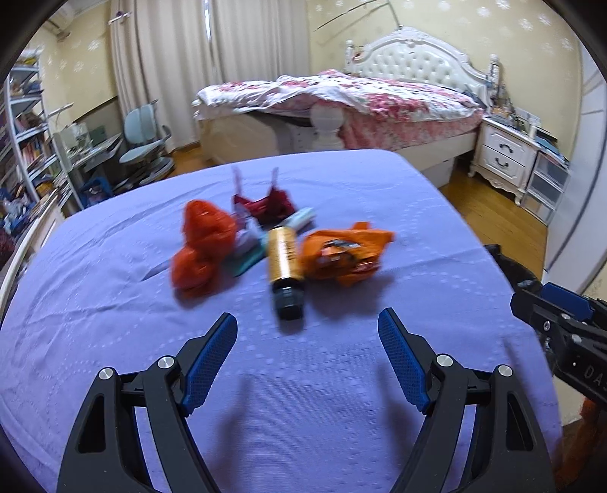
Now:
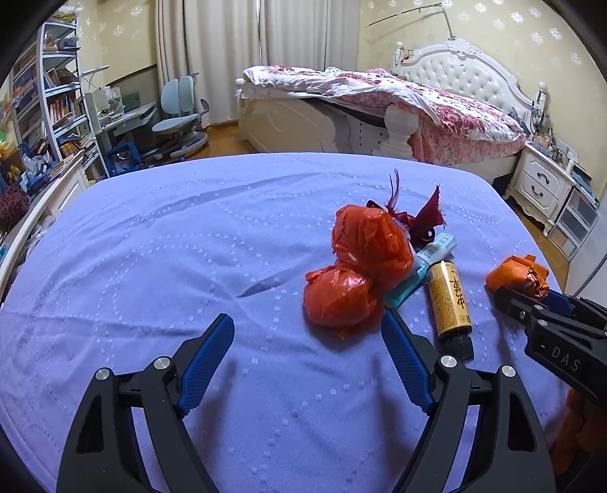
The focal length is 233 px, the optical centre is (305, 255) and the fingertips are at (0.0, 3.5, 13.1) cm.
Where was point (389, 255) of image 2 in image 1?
[209, 231]
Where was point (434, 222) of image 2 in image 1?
[278, 201]
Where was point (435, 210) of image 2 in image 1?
[275, 189]
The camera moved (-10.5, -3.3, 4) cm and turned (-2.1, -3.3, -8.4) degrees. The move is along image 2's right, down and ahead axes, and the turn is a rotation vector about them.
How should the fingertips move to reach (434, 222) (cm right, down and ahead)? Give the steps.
Same point in image 1: (278, 201)
Lens distortion: too large to triangulate
Depth: about 16.5 cm
Right of the camera: about 10.4 cm
Down from the camera: about -2.6 cm
Offset = (right, down, depth) - fingertips = (10.4, -2.6, 16.5) - (0.0, 3.5, 13.1) = (10.4, -6.1, 3.4) cm
Between the fingers? no
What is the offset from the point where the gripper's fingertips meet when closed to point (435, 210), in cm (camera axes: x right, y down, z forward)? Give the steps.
Same point in image 1: (275, 189)
Lens distortion: too large to triangulate
Depth: about 15.8 cm
Right of the camera: about 10.1 cm
Down from the camera: about -3.5 cm
Offset = (right, down, depth) - fingertips = (10.1, -3.5, 15.8) - (0.0, 3.5, 13.1) = (10.1, -7.0, 2.7) cm
Between the fingers? no
